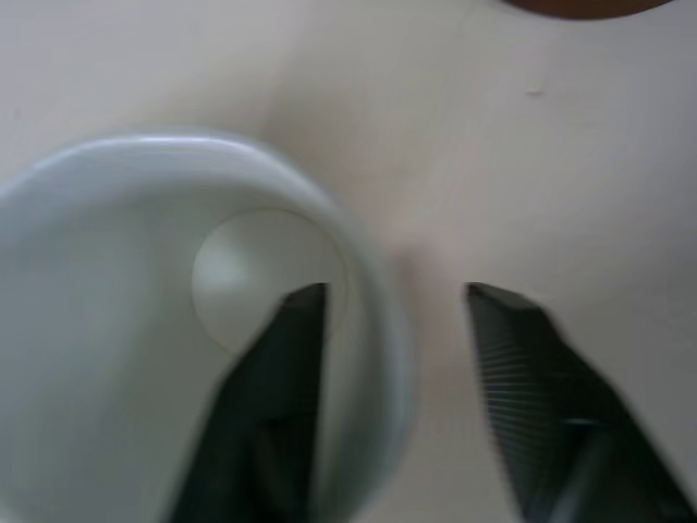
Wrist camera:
Is the distance from the camera to pixel (425, 124) greater than the distance to pixel (289, 302)? Answer yes or no. -> yes
What distance is pixel (462, 178) from the camera at? (Unit: cm) -> 13.9 cm
Check which of pixel (565, 354) and pixel (343, 21) is farther from the camera. -> pixel (343, 21)
What is the depth value of pixel (536, 16)? (Unit: cm) -> 13.7 cm
Any idea how far pixel (464, 194) is from pixel (536, 16)? (Unit: cm) -> 6.2 cm
